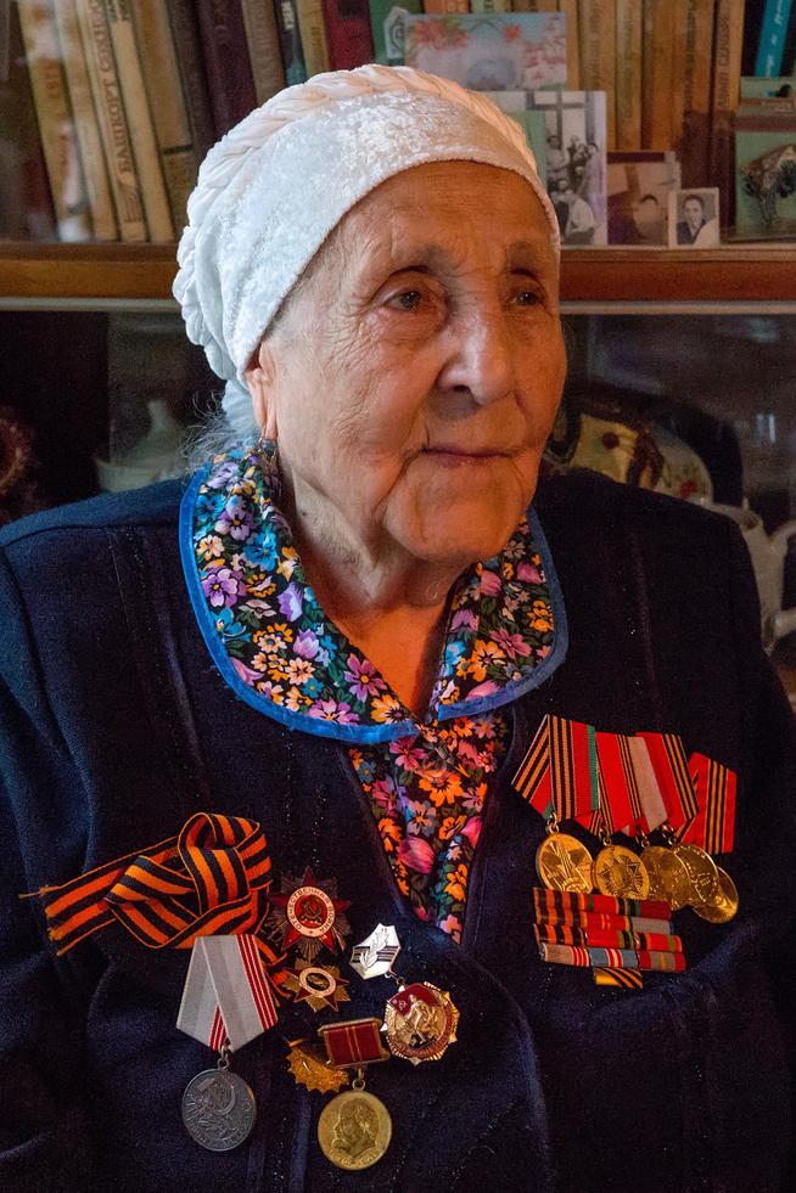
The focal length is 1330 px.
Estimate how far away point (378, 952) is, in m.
0.57
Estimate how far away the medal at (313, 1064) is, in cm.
55.8
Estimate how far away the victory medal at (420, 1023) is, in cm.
55.0
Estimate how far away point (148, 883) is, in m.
0.56
